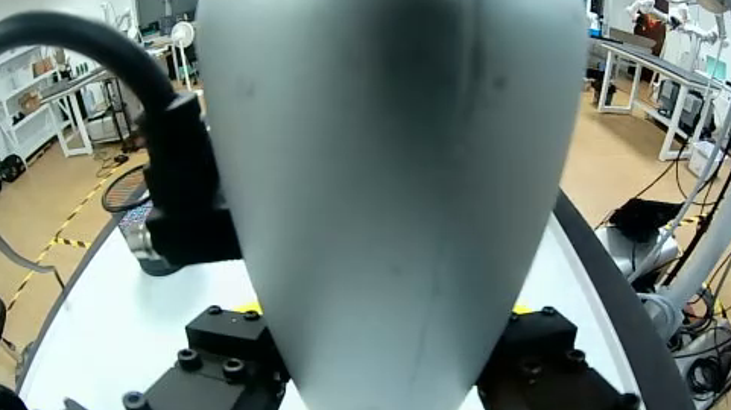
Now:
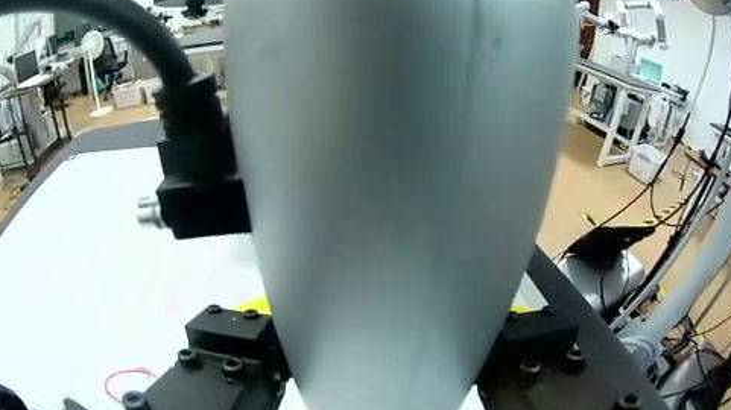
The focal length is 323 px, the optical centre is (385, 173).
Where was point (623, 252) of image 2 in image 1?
[659, 229]
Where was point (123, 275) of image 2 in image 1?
hidden
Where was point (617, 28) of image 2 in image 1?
[680, 24]
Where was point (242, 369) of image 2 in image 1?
on the gripper
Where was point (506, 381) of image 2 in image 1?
on the gripper
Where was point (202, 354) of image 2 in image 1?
on the gripper
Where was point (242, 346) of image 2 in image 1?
on the gripper
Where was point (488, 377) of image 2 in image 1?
on the gripper
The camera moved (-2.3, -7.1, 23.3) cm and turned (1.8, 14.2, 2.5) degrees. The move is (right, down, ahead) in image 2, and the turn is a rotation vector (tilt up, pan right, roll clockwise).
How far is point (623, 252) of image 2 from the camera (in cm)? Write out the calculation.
Match in image 1: (659, 229)
Lens distortion: too large to triangulate
Depth by eye: about 88.0 cm
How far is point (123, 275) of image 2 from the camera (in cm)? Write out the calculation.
Match in image 1: hidden, so can't triangulate
Depth by eye: about 19.0 cm
